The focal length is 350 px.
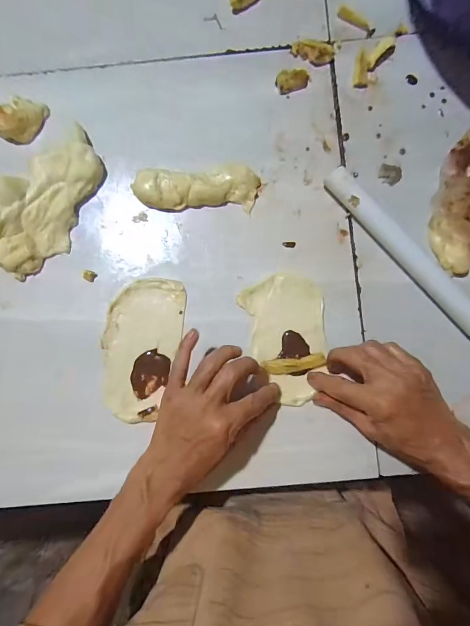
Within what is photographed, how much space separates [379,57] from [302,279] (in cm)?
27.2

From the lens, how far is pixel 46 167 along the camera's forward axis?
0.392 meters

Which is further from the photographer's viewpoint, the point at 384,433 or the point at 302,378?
the point at 302,378

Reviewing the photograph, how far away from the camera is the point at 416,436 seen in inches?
11.97

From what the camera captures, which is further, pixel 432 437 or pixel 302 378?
pixel 302 378

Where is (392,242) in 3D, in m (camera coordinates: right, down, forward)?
(0.173, -0.078, 0.380)

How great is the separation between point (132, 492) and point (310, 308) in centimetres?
25.4

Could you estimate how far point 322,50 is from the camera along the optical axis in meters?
0.402

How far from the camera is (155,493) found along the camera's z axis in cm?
31.2

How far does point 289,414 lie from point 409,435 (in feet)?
0.543

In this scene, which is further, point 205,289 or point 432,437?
point 205,289

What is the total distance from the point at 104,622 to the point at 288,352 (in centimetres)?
28.2

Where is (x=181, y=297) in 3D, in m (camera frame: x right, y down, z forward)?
(-0.060, -0.018, 0.387)

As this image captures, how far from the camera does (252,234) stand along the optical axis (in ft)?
1.292

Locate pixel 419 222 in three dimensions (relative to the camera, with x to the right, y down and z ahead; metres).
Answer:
(0.206, -0.101, 0.385)

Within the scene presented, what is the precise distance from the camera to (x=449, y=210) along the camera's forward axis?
36.8 cm

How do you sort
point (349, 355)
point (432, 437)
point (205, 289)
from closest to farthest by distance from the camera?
point (432, 437)
point (349, 355)
point (205, 289)

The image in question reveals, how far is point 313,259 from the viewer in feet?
1.278

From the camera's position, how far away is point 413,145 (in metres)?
0.395

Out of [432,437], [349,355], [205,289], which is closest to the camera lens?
[432,437]

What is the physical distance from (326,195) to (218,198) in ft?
0.404

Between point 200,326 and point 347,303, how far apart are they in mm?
164

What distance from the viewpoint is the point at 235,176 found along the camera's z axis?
385mm
